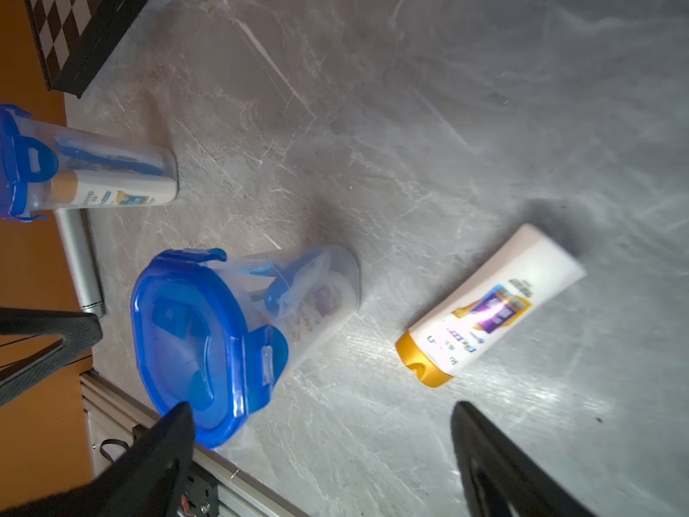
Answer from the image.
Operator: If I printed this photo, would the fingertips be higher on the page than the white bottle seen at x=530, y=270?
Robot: no
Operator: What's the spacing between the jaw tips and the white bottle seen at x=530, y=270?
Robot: 5.6 in
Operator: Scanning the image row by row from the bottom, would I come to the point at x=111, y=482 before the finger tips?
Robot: yes
